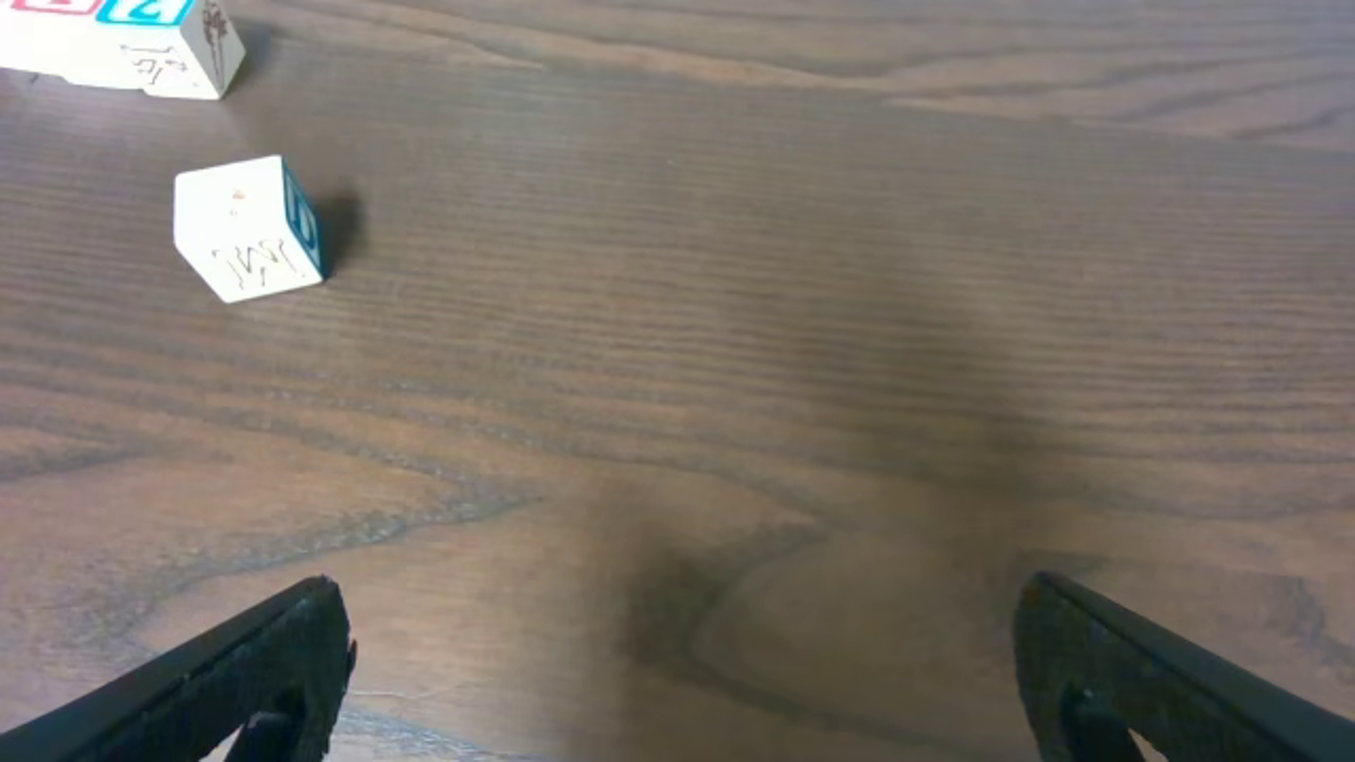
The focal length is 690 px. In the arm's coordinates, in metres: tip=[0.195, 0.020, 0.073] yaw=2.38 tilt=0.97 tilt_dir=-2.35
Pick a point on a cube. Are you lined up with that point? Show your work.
Cube: pixel (246, 225)
Where the gripper would land if lowered vertically: (658, 697)
Offset right in the image: about -0.121 m
Offset up in the image: about 0.118 m
Image right, in the arm's axes = (cos(yaw), sin(yaw)) = (cos(2.38), sin(2.38)) = (-0.724, 0.690)
Image up, in the arm's axes = (-sin(yaw), cos(yaw)) = (-0.690, -0.724)
Move = offset right * image right + offset up * image up = -0.121 * (-0.724, 0.690) + 0.118 * (-0.690, -0.724) = (0.006, -0.169) m
New position = tip + move = (0.195, 0.020) + (0.006, -0.169) = (0.201, -0.149) m
Distance to move = sqrt(0.006^2 + (-0.169)^2) = 0.169 m
Lined up (within 0.02 m)? 0.169 >= 0.02, so no
